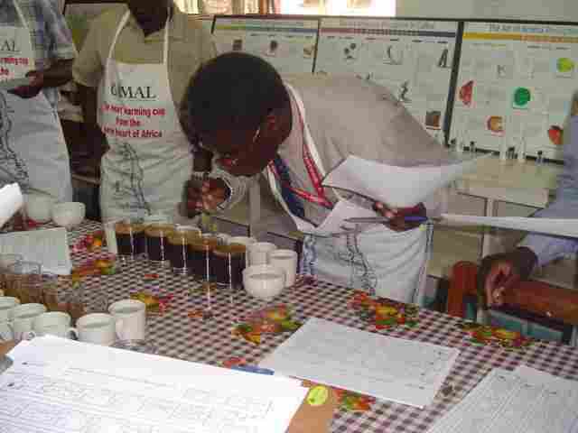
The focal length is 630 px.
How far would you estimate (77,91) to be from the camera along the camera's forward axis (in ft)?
14.9

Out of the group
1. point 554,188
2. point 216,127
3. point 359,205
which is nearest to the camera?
point 216,127

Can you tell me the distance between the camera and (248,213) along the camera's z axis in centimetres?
370

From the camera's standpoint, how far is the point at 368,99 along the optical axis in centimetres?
171

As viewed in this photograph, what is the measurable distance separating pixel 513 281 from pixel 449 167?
0.30m

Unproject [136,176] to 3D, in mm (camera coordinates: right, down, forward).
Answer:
(-666, -176, 2752)

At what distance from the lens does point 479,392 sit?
121cm

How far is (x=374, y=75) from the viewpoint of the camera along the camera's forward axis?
3.40 m

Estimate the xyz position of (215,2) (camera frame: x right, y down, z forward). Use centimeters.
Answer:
(-52, -150, 441)

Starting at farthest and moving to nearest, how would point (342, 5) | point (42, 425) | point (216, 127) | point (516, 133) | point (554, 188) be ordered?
1. point (342, 5)
2. point (516, 133)
3. point (554, 188)
4. point (216, 127)
5. point (42, 425)

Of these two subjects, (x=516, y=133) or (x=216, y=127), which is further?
(x=516, y=133)

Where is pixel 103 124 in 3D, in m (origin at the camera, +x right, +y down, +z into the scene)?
(-0.81, -0.40, 2.75)

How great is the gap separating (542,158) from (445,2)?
3.17 ft

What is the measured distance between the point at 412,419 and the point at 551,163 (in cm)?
213

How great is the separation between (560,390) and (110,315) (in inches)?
37.8

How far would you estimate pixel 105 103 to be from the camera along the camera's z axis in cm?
269

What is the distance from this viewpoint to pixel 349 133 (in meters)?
1.69

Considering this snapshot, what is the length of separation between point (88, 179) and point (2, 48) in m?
1.75

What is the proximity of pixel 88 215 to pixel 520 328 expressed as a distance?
3.47 metres

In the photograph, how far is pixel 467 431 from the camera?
1096 millimetres

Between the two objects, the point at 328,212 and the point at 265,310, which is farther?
the point at 328,212

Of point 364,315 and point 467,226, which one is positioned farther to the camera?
point 467,226

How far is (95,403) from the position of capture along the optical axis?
2.78ft
